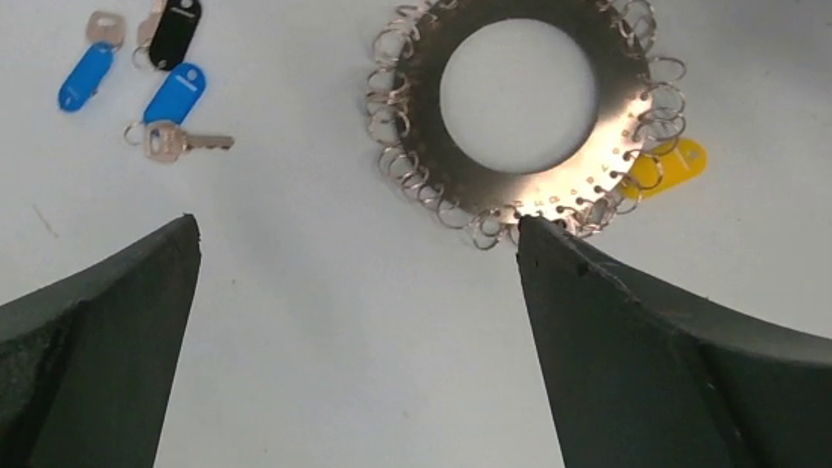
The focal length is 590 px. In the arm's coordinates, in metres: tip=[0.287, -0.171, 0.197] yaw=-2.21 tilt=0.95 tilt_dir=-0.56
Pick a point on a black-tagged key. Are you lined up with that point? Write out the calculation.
Black-tagged key: at (181, 14)
Spot straight below the gripper: (398, 214)
Error right in the image ≈ -0.125 m
Error up in the image ≈ 0.118 m
Image right, in the arm's axes = (cos(yaw), sin(yaw)) = (cos(-2.21), sin(-2.21)) = (-0.597, -0.803)
Image up, in the arm's axes = (-sin(yaw), cos(yaw)) = (0.803, -0.597)
Move = error right × image right + error up × image up = -0.125 × (-0.597, -0.803) + 0.118 × (0.803, -0.597) = (0.169, 0.030) m
New position = tip + move = (0.287, -0.171) + (0.169, 0.030) = (0.456, -0.141) m
Distance to move = √(0.169² + 0.030²) = 0.172 m
Lined up (within 0.02 m)? 0.172 ≥ 0.02, so no
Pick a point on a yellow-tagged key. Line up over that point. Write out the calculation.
Yellow-tagged key: at (684, 162)
Spot straight below the gripper: (398, 214)
Error right in the image ≈ 0.154 m
Error up in the image ≈ 0.027 m
Image right, in the arm's axes = (cos(yaw), sin(yaw)) = (cos(-2.21), sin(-2.21)) = (-0.597, -0.803)
Image up, in the arm's axes = (-sin(yaw), cos(yaw)) = (0.803, -0.597)
Move = error right × image right + error up × image up = 0.154 × (-0.597, -0.803) + 0.027 × (0.803, -0.597) = (-0.070, -0.140) m
New position = tip + move = (0.287, -0.171) + (-0.070, -0.140) = (0.217, -0.311) m
Distance to move = √((-0.070)² + (-0.140)²) = 0.157 m
Lined up already (within 0.02 m)? 0.157 ≥ 0.02, so no
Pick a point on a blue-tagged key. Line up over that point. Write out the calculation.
Blue-tagged key: at (184, 83)
Spot straight below the gripper: (398, 214)
Error right in the image ≈ -0.123 m
Error up in the image ≈ 0.077 m
Image right, in the arm's axes = (cos(yaw), sin(yaw)) = (cos(-2.21), sin(-2.21)) = (-0.597, -0.803)
Image up, in the arm's axes = (-sin(yaw), cos(yaw)) = (0.803, -0.597)
Move = error right × image right + error up × image up = -0.123 × (-0.597, -0.803) + 0.077 × (0.803, -0.597) = (0.135, 0.053) m
New position = tip + move = (0.287, -0.171) + (0.135, 0.053) = (0.422, -0.118) m
Distance to move = √(0.135² + 0.053²) = 0.145 m
Lined up already (within 0.02 m)? 0.145 ≥ 0.02, so no
